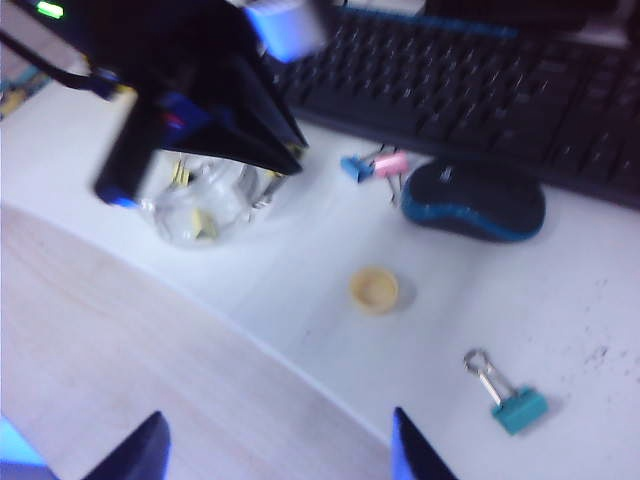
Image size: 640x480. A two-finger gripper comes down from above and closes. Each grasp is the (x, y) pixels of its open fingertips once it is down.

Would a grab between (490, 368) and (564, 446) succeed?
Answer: Yes

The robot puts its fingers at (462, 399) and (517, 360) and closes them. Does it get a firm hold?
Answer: No

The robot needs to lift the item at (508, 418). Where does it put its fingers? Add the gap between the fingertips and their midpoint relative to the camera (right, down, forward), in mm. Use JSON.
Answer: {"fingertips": [[462, 442], [571, 383]], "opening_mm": 70, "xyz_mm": [107, 97, 254]}

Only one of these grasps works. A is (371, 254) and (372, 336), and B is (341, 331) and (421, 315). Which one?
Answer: A

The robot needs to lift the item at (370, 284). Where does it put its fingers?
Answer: [[336, 300], [413, 284]]

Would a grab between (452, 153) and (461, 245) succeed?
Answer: Yes

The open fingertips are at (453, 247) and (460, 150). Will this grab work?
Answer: Yes

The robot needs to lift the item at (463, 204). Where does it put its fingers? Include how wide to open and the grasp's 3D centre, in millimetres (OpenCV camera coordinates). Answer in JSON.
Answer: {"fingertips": [[464, 243], [467, 155]], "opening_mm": 75, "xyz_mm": [99, -29, 323]}

